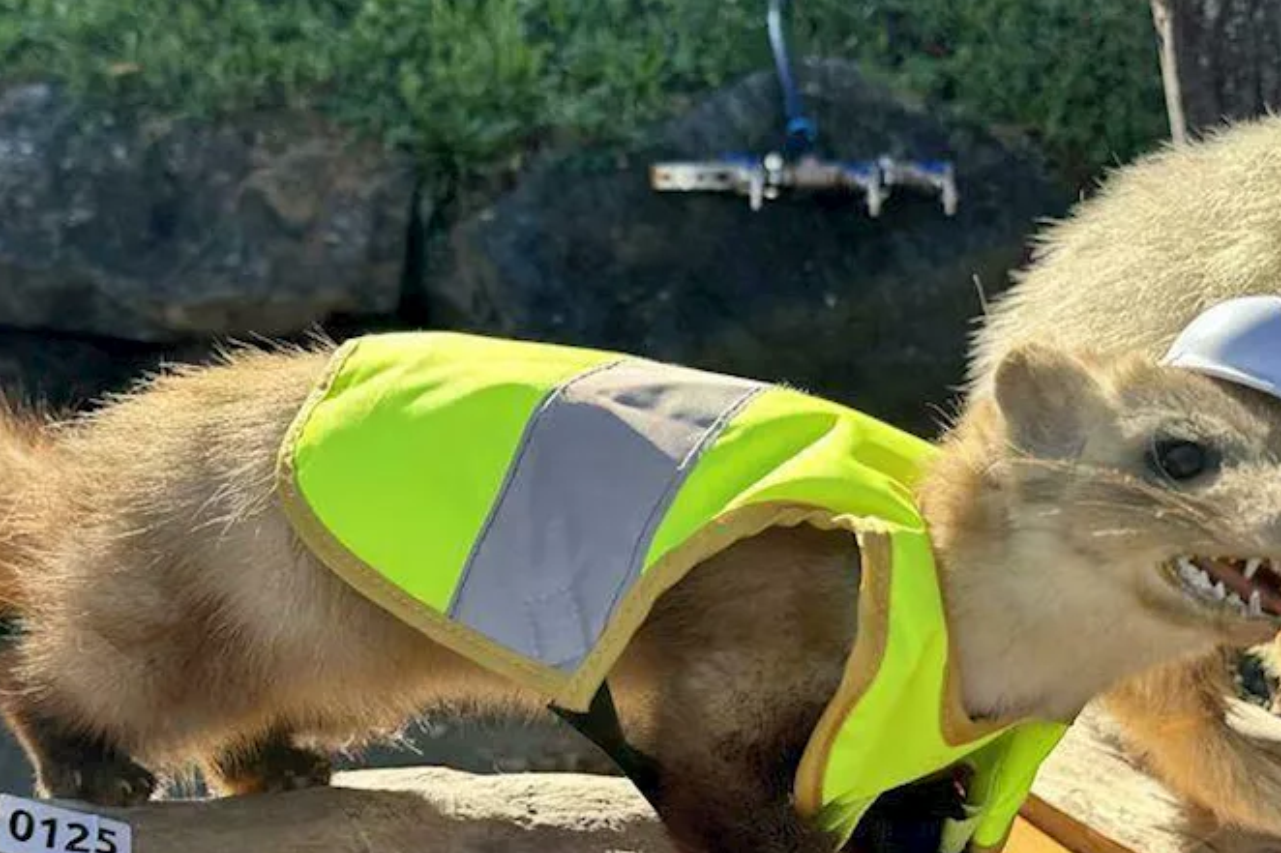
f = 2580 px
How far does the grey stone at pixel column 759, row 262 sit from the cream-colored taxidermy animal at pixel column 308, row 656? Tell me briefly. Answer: The distance is about 95.0 cm.
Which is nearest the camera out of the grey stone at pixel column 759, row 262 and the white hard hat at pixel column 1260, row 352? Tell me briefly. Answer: I'd say the white hard hat.
